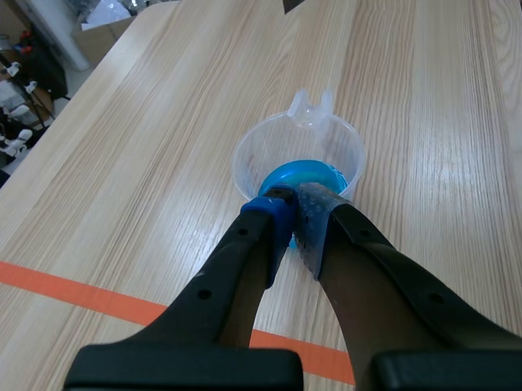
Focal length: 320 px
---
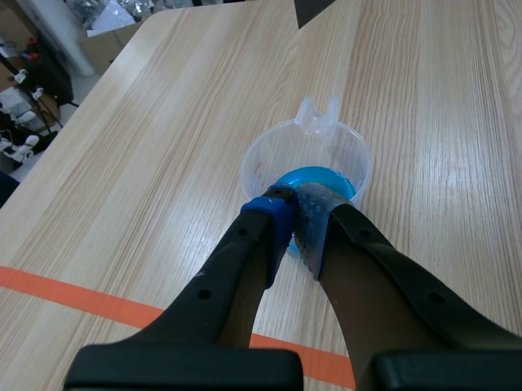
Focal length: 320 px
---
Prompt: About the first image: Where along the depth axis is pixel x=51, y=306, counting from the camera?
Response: 11.6 inches

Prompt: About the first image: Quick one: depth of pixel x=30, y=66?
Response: 67.5 inches

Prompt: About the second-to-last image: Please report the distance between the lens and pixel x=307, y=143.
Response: 10.6 inches

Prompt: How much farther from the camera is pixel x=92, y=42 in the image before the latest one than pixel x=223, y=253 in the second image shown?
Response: 68.8 inches

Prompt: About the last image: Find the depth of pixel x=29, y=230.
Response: 14.5 inches

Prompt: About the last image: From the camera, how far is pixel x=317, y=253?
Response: 4.4 inches

